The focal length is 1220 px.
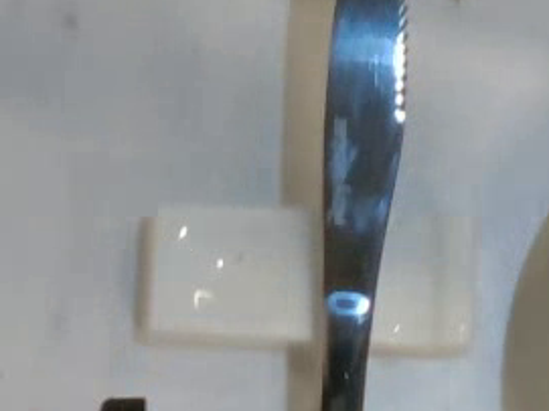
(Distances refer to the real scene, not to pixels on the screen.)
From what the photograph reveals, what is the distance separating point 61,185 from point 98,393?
5.1cm

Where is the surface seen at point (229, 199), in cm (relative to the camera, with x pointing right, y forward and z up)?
(-1.1, 29.6, 0.1)

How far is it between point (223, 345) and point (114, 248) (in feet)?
0.120

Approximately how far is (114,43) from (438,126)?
0.082m

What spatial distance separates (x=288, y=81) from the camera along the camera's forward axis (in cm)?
30.3

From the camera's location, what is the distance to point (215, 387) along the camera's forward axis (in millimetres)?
286

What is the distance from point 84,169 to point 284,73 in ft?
0.180

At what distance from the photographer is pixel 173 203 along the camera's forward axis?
0.295 meters

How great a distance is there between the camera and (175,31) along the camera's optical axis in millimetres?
305

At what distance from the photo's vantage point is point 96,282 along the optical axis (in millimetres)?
290

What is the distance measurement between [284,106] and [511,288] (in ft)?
0.228

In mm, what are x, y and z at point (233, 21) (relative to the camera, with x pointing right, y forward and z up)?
(-10, 306, 46)

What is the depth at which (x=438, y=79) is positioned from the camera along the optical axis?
0.996 feet

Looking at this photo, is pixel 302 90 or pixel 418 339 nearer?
pixel 418 339

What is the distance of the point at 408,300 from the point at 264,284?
1.27 inches

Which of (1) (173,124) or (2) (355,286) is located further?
(1) (173,124)

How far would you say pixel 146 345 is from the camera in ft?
0.943

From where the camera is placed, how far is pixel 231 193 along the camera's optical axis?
296 millimetres

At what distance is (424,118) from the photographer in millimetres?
301

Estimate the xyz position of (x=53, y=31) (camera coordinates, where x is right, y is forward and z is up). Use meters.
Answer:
(-0.055, 0.304, 0.044)
